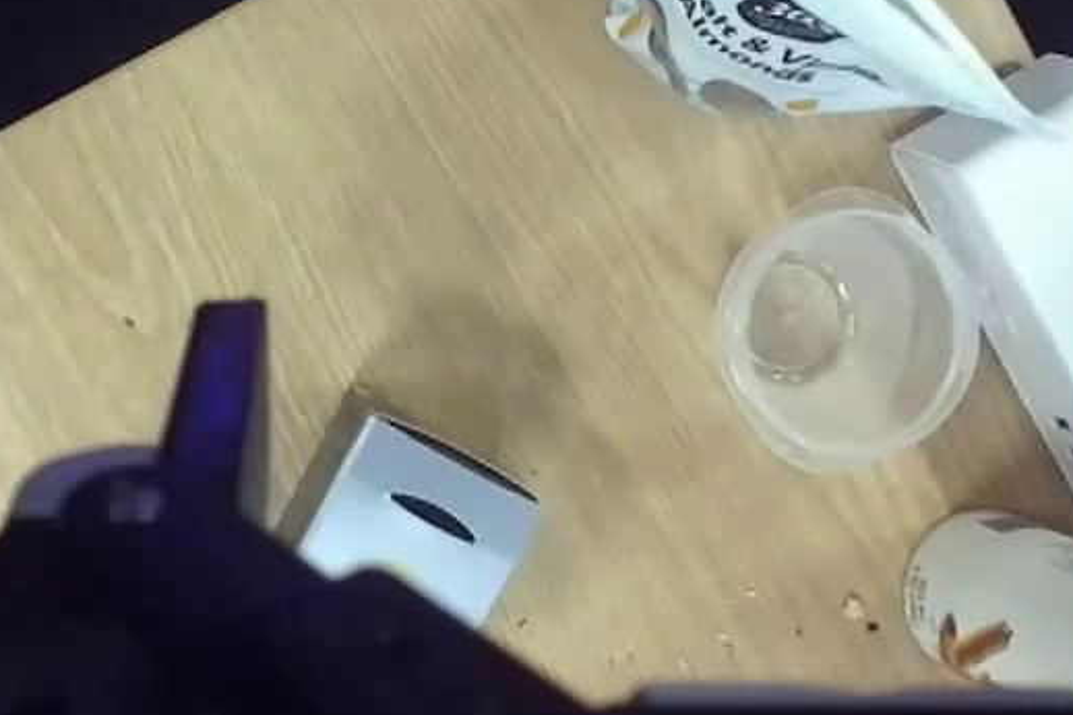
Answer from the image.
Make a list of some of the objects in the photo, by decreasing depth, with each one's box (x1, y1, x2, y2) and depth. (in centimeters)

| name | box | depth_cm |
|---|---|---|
| clear plastic cup | [715, 188, 980, 471] | 58.3 |
| small white box | [281, 397, 540, 628] | 50.7 |

